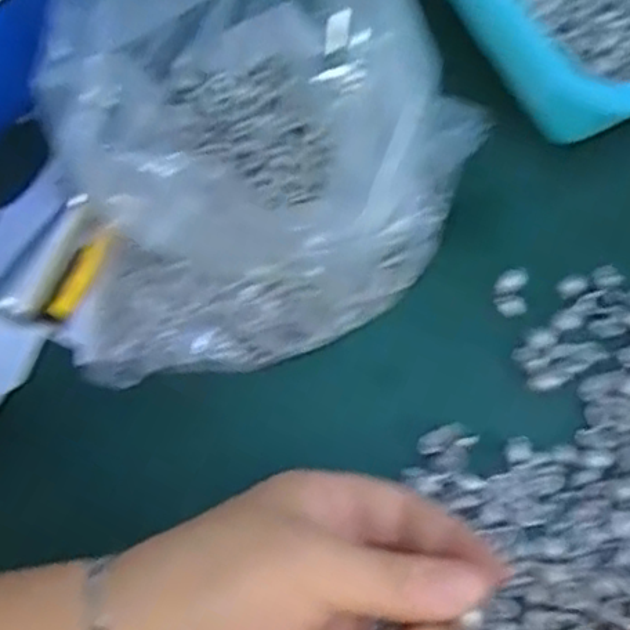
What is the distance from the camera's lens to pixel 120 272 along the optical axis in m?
0.37

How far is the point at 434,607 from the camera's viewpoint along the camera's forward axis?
9.73 inches

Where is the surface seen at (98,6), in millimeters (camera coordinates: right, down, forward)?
(-82, -117, 346)

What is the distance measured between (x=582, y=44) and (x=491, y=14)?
0.06m

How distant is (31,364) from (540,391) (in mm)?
216

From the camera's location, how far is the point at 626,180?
1.303 ft

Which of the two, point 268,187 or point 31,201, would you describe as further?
point 31,201

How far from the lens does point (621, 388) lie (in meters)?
0.36

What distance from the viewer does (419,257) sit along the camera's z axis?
0.37 m

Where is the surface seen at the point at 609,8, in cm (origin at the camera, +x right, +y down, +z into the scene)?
(14.2, -14.6, 42.5)

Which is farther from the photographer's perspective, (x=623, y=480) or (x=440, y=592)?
(x=623, y=480)

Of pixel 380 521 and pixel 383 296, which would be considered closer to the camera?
pixel 380 521

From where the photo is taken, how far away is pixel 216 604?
242mm

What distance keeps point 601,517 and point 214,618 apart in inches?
6.88

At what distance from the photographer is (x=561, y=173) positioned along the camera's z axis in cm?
40.1

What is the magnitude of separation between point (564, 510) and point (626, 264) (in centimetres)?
11.8

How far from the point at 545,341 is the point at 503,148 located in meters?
0.10

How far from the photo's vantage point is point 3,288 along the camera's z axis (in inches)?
14.22

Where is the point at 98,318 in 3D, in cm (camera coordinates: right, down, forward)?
(-9.1, 0.2, 36.9)

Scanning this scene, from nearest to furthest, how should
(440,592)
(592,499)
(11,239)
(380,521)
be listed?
(440,592), (380,521), (592,499), (11,239)

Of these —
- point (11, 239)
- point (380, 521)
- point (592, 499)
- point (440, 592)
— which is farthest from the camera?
point (11, 239)

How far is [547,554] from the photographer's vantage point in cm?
33.2

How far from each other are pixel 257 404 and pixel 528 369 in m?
0.13
